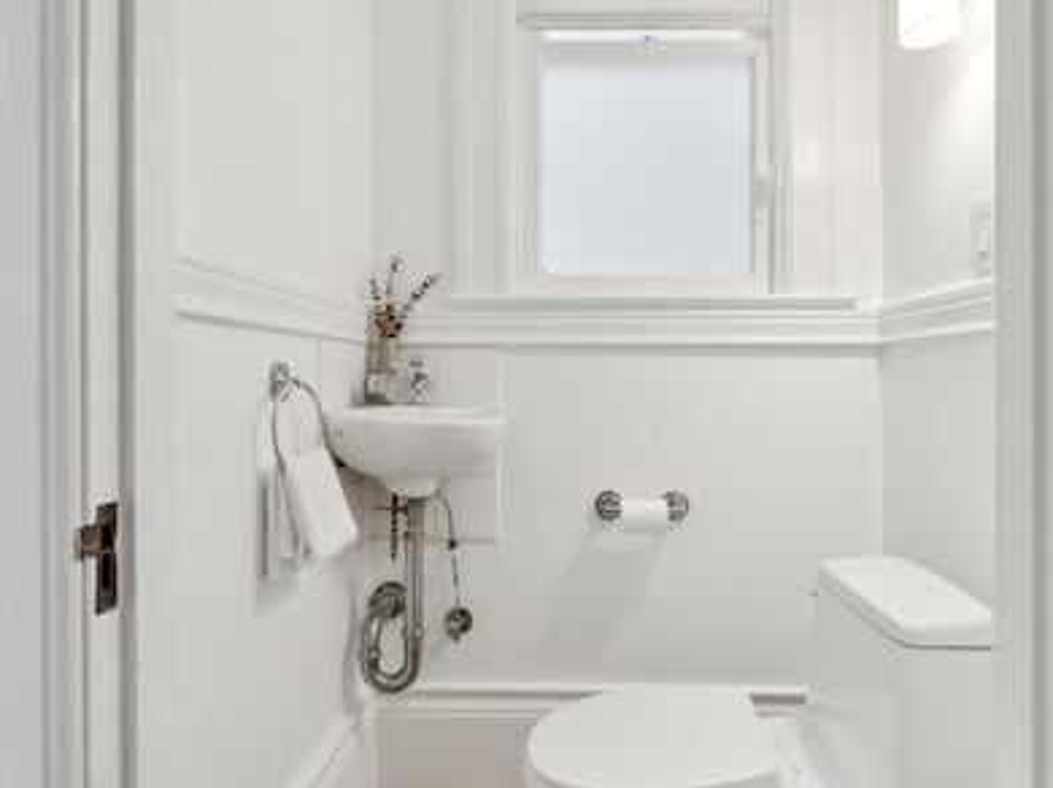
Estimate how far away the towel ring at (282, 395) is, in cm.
132.5
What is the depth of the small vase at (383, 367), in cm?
188.9
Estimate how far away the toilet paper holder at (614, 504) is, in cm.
188.8
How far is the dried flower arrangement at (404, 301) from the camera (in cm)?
191.0
